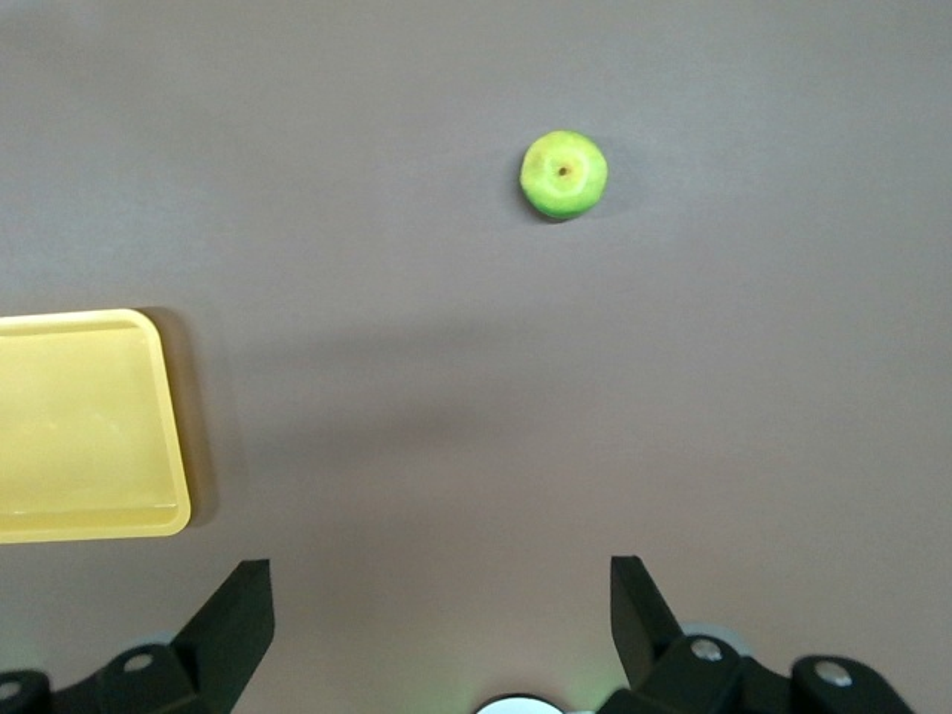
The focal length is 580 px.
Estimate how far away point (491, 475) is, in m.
0.652
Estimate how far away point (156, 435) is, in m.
0.659
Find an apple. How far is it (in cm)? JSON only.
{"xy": [564, 174], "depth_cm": 52.2}
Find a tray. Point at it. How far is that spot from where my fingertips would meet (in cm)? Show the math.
Where the fingertips would meet: at (441, 568), depth ≈ 16.4 cm
Tray: at (82, 424), depth ≈ 66.2 cm
Forward = object depth − fingertip depth = 66.2 − 16.4 = 49.8 cm
Right of the fingertips ≈ -45.0 cm
Down from the fingertips ≈ 1.6 cm
Total distance = √(forward² + right² + down²) = √(49.8² + (-45.0)² + 1.6²) = 67.1 cm
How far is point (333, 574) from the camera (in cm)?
68.9
